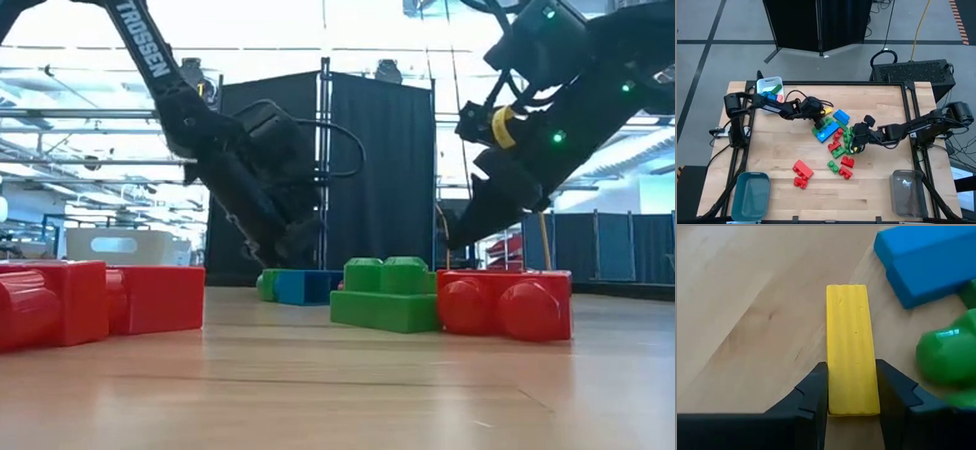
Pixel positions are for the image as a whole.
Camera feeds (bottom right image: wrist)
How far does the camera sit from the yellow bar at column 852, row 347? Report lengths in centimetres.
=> 10.1
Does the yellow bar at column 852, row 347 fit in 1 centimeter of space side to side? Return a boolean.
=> false
